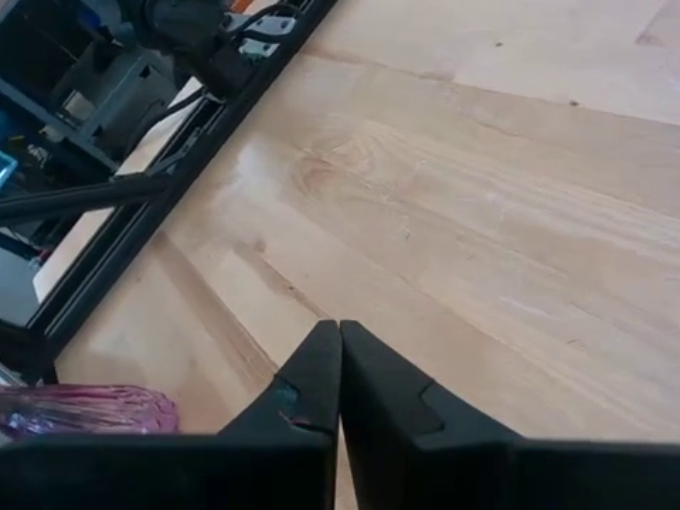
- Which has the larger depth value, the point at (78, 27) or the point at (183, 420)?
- My answer is the point at (78, 27).
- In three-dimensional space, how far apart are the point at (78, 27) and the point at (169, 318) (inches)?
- It comes to 117.2 inches.
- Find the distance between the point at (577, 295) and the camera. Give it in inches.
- Approximately 9.2 inches.
